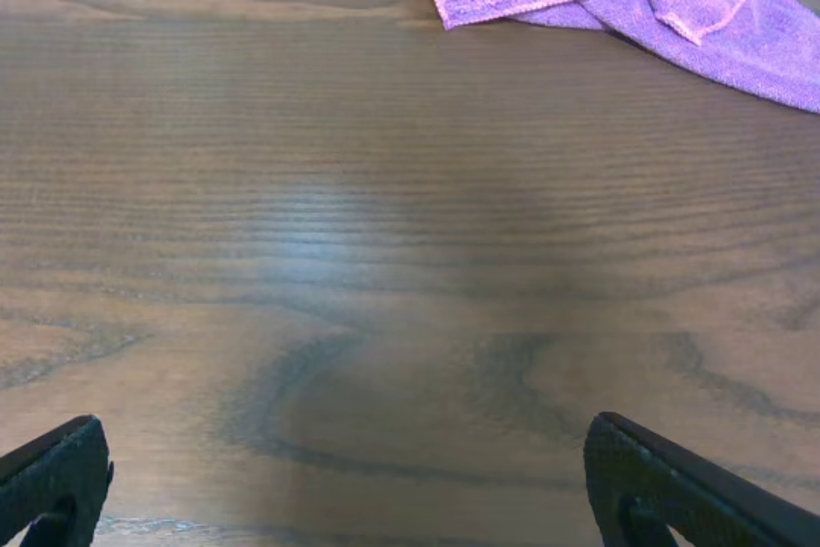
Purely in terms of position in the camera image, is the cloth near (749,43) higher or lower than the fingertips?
In the camera image, the cloth near (749,43) appears higher than the fingertips.

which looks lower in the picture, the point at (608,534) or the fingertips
In the picture, the point at (608,534) appears lower than the fingertips.

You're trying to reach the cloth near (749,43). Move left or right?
For the cloth, it's right.

